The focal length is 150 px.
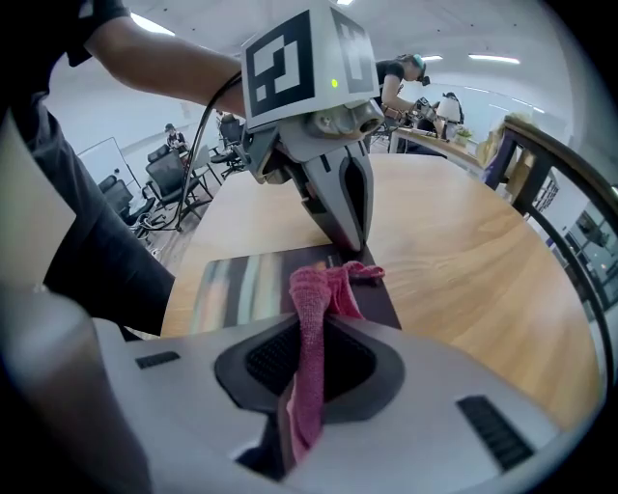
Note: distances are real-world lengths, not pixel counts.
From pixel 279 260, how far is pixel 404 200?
224 mm

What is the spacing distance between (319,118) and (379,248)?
0.140m

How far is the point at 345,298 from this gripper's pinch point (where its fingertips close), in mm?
35

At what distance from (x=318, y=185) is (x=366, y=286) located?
0.325ft

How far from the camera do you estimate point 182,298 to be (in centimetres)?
13.0

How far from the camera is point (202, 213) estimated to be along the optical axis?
1730 mm

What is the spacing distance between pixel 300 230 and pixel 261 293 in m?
0.093

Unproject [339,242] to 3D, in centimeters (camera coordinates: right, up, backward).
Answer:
(2.7, 0.0, -14.7)

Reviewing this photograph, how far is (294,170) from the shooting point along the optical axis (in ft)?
0.347

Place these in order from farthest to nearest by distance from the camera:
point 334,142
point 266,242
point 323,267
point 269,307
point 266,242
point 323,267
point 269,307
point 334,142

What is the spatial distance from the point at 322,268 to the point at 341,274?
29 millimetres

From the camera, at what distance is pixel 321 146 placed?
0.092 m

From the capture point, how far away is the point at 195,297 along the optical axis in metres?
0.131

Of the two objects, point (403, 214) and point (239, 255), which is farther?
point (403, 214)

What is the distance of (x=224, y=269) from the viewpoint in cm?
15.4

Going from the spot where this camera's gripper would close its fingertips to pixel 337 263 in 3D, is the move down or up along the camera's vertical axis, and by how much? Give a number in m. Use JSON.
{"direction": "up", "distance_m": 0.031}

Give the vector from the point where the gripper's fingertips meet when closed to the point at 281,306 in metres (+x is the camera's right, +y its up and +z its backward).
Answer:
(-0.021, -0.005, -0.016)

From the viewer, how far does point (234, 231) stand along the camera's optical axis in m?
0.199

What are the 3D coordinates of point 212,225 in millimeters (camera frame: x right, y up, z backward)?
(-168, 29, -216)

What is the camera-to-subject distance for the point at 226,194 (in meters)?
0.286

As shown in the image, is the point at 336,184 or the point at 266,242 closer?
the point at 336,184

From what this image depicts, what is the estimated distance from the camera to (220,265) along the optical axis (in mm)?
158

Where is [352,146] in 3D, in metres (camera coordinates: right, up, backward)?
(0.036, 0.087, -0.114)

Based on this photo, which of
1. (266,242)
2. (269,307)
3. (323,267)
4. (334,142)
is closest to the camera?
(334,142)

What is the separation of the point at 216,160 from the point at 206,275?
3.102m

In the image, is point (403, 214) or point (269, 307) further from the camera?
point (403, 214)

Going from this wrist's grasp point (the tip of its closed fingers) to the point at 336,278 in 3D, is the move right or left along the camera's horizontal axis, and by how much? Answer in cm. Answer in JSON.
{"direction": "right", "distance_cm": 2.7}
